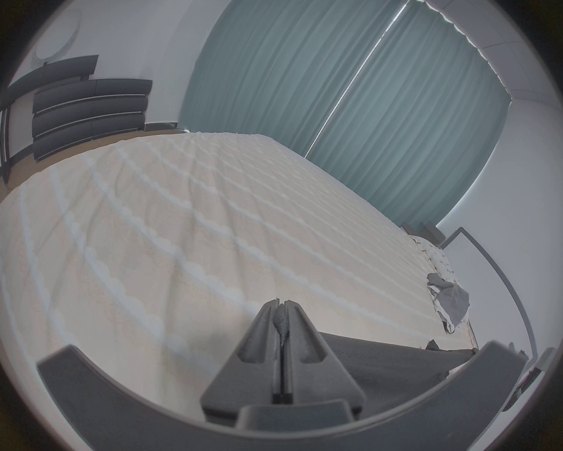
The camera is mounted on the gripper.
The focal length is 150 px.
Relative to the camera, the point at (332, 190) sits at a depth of 752 mm.
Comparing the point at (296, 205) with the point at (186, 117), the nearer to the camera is the point at (296, 205).
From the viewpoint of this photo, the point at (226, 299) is 157 mm away.
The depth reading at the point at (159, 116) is 1239 mm.
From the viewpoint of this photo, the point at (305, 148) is 1348 mm away.
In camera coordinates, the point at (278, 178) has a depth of 492 mm.
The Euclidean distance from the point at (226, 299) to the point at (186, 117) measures 2284 mm.
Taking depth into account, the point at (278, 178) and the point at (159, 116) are 1955 mm apart.
